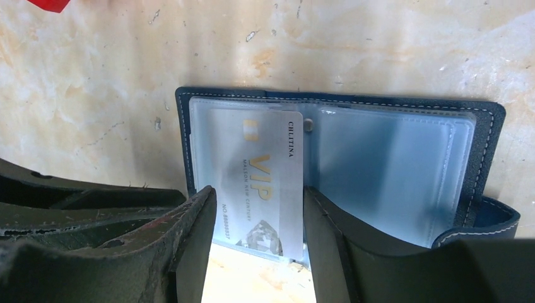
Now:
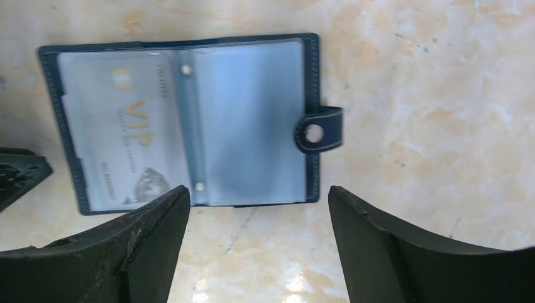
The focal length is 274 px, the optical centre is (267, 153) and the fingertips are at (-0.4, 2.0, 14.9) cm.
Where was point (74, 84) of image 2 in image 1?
[203, 127]
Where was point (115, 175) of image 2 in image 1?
[232, 217]
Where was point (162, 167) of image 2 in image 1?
[276, 223]
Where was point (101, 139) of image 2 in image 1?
[225, 184]
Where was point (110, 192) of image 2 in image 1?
[226, 231]
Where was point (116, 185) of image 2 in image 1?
[232, 227]
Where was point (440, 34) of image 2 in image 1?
out of view
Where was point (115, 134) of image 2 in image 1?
[238, 181]
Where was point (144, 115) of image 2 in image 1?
[267, 170]
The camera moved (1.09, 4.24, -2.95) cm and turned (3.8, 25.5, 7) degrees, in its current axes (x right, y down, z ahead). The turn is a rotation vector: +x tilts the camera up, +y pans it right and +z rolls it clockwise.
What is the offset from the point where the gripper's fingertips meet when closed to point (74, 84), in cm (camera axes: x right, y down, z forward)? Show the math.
In image 1: (203, 127)
Lens distortion: small
Corrected for the turn = (203, 127) rotated by (-3.8, -25.5, -7) degrees = (46, 160)
Shift in y = 160 − 84 = 76 px
Pixels from centre = 160 − 153 = 7 px
Depth = (focal length × move down − pixels from centre × move ahead) ÷ shift = (274 × 4.24 − 7 × (-2.95)) ÷ 76 = (1161.76 − (-20.65)) ÷ 76 = 1182.41 ÷ 76 = 15.6 cm
Right of the camera ≈ -11.2 cm
Down from the camera ≈ -3.9 cm
From the fingertips = (right, down, depth) − fingertips = (-11.2, -3.9, 15.6) − (-0.4, 2.0, 14.9) = (-10.8, -5.9, 0.7) cm
Between the fingers? no
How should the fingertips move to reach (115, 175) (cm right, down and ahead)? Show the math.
In image 1: (232, 217)
Lens distortion: small
Corrected for the turn = (232, 217) rotated by (-3.8, -25.5, -7) degrees = (100, 263)
Shift in y = 263 − 175 = 88 px
Pixels from centre = 263 − 153 = 110 px
Depth = (focal length × move down − pixels from centre × move ahead) ÷ shift = (274 × 4.24 − 110 × (-2.95)) ÷ 88 = (1161.76 − (-324.5)) ÷ 88 = 1486.26 ÷ 88 = 16.9 cm
Right of the camera ≈ -9.6 cm
Down from the camera ≈ 1.4 cm
From the fingertips = (right, down, depth) − fingertips = (-9.6, 1.4, 16.9) − (-0.4, 2.0, 14.9) = (-9.2, -0.6, 2.0) cm
Between the fingers? no
